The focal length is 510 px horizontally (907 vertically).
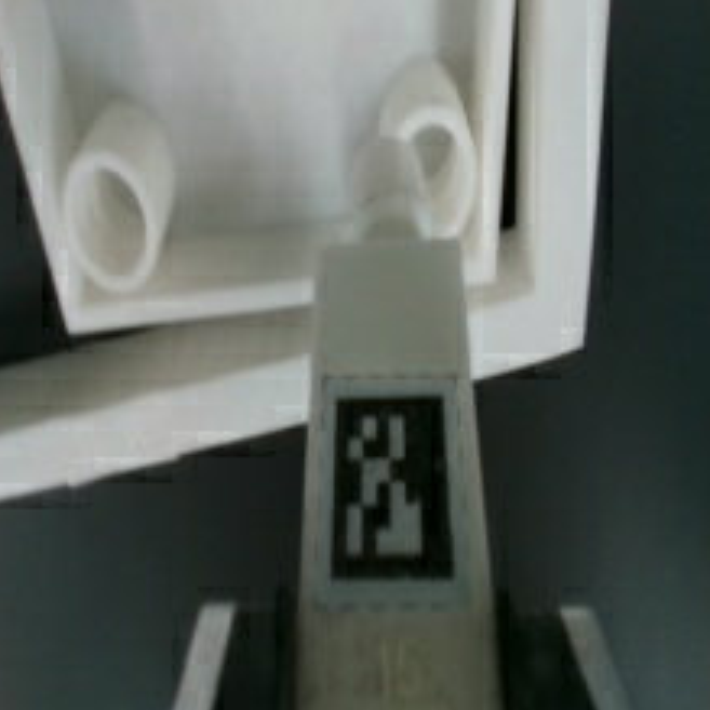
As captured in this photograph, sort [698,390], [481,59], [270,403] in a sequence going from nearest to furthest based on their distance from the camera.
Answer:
[481,59], [270,403], [698,390]

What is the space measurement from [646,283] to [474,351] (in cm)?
8.8

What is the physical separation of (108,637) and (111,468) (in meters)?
0.114

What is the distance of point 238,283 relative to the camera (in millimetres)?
199

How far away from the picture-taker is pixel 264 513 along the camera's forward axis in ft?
0.907

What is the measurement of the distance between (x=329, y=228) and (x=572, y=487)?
0.523 ft

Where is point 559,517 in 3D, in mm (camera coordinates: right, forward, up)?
(113, 283, -50)

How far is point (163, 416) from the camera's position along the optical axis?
218 mm

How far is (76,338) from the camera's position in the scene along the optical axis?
0.233m

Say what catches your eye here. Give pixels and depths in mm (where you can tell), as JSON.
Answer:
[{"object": "round socket", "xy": [426, 137], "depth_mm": 196}, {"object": "leg", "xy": [397, 413]}]

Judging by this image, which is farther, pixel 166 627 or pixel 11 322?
pixel 166 627

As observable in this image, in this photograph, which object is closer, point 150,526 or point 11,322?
point 11,322

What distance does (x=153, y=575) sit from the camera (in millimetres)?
292

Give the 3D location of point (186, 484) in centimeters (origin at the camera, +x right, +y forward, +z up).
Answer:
(-8.8, 26.7, -3.8)

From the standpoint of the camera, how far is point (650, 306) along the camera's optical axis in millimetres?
235

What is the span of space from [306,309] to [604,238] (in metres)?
0.130

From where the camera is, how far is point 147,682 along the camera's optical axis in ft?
1.075

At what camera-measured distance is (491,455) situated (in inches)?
10.48
